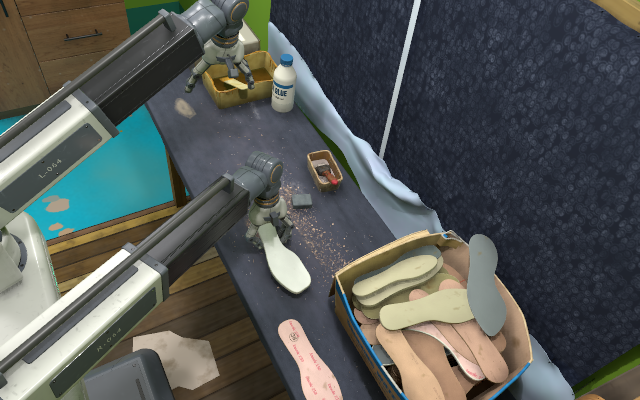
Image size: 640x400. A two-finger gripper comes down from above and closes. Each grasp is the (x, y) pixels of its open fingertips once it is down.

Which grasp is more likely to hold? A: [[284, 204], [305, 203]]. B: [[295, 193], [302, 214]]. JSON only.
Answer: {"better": "B", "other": "finger_hits_object"}

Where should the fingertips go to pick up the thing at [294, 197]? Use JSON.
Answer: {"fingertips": [[288, 206], [313, 199]]}

